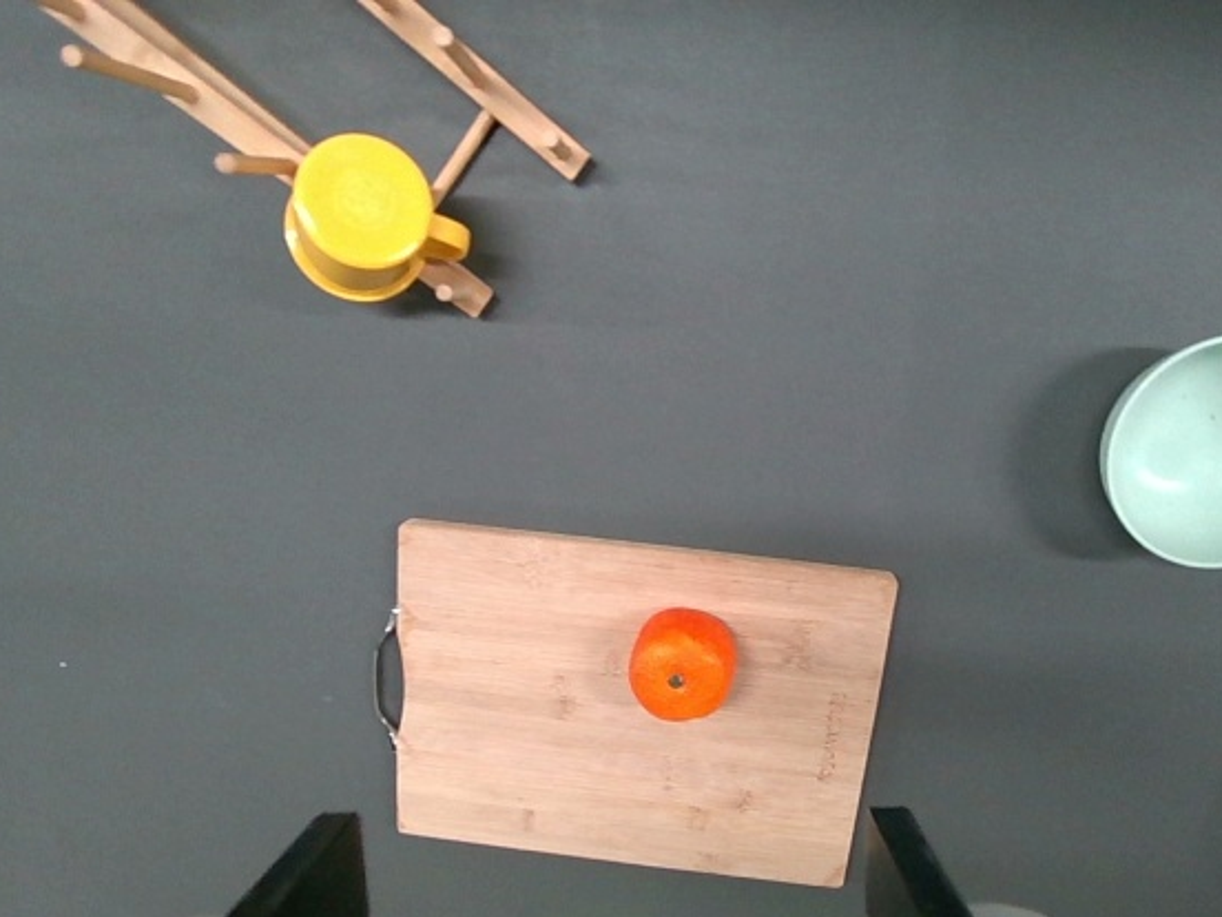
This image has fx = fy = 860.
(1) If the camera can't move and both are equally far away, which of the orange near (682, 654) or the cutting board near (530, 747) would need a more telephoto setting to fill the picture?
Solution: The orange
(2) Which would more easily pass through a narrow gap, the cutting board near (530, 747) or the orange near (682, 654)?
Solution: The orange
